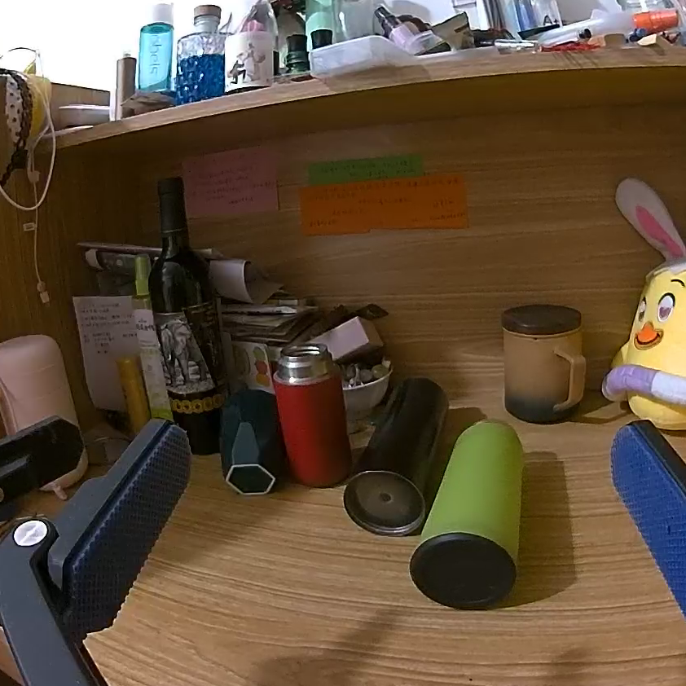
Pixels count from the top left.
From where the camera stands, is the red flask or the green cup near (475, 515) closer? The green cup.
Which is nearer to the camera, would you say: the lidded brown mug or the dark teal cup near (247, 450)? The dark teal cup.
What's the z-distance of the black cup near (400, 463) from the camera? Approx. 0.369 m.
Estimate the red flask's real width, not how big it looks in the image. Approx. 0.060 m.
